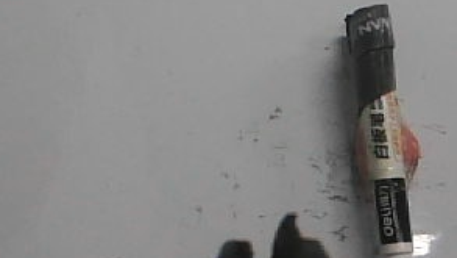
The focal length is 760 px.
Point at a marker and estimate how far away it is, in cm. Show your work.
Location: (382, 163)
Edges: (358, 163), (403, 159)
Size in the image = √((403 − 358)² + (163 − 159)²) = 45 px
Real size ≈ 2.1 cm
Depth = focal length × real size / size in the image = 760 × 2.1 / 45 = 35.5 cm
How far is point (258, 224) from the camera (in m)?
0.36
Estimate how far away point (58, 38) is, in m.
0.38
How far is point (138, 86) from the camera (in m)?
0.37
